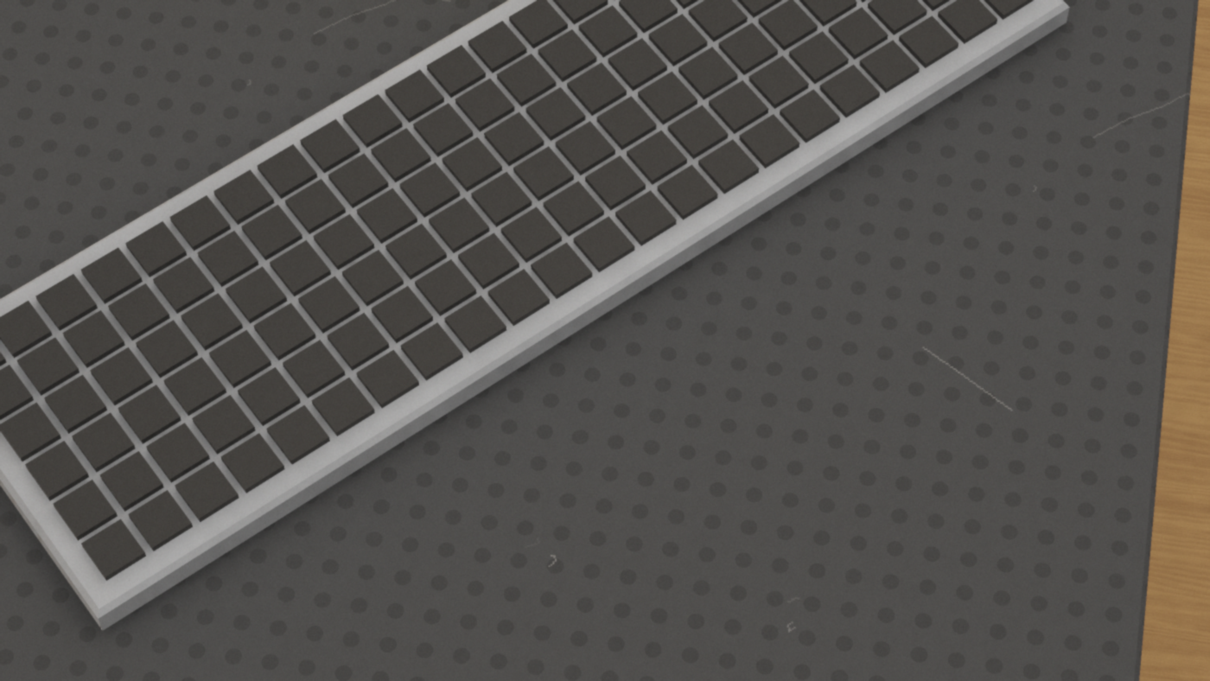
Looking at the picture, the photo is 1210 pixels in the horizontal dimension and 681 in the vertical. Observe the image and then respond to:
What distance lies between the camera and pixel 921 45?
1.145 metres

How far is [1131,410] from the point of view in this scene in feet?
3.563

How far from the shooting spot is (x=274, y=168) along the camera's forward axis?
1.121m

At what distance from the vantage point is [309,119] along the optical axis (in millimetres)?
1135

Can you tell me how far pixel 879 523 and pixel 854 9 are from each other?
21.2cm

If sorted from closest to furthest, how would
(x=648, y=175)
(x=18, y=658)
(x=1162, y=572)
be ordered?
(x=18, y=658) → (x=648, y=175) → (x=1162, y=572)

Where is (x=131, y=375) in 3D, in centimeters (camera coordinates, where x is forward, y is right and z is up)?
(107.7, -16.8, -1.2)

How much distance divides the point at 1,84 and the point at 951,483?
394 millimetres

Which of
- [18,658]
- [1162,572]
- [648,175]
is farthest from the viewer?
[1162,572]

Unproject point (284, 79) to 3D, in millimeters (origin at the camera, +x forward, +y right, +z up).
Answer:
(1161, -123, 100)

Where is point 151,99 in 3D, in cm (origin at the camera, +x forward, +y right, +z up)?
(115.7, -17.3, 9.2)

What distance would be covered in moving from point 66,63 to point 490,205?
0.183m

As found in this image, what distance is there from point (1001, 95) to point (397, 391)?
264 mm

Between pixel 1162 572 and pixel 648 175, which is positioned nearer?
pixel 648 175

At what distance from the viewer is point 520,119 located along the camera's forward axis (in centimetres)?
113.0

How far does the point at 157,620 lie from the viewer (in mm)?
1049

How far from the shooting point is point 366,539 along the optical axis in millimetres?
1063

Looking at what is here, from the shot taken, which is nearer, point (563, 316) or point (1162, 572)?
point (563, 316)

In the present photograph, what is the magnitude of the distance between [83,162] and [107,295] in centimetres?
7.3

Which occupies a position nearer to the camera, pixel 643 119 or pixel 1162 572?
pixel 643 119

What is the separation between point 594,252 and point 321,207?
0.102m

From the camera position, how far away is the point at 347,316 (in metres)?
1.091

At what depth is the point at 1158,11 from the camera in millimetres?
1173
